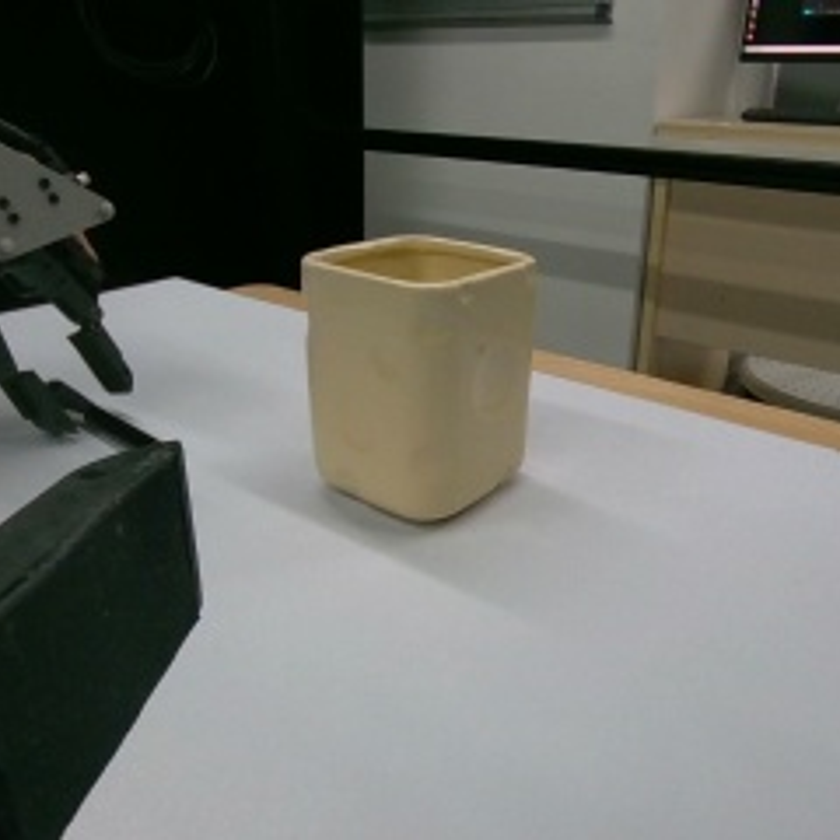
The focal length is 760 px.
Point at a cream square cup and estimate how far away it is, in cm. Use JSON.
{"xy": [421, 302], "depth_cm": 28.7}
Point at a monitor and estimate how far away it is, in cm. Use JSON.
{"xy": [813, 36], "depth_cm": 159.7}
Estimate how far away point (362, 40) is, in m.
1.565
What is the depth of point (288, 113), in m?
1.513
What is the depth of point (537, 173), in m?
1.599
